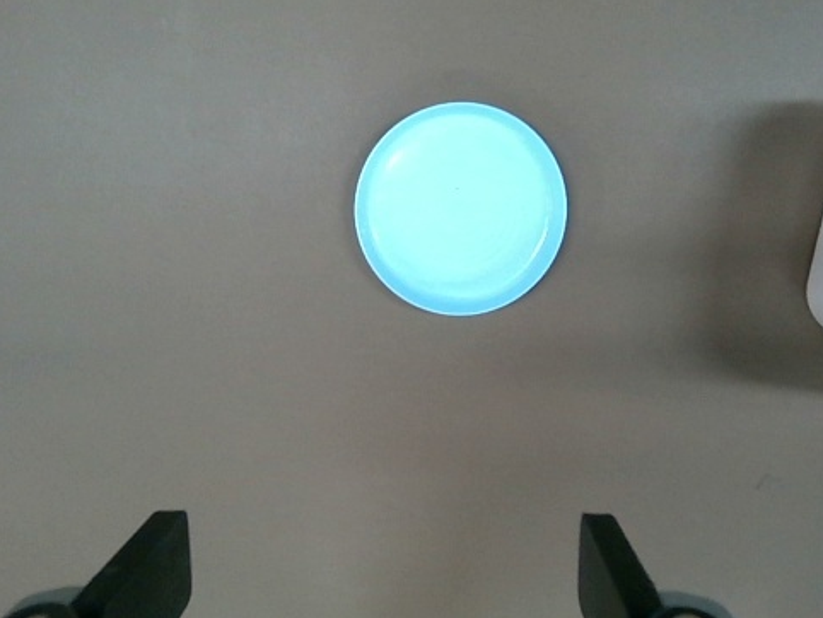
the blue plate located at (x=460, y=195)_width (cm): 18.5
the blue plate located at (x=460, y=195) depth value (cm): 59.1
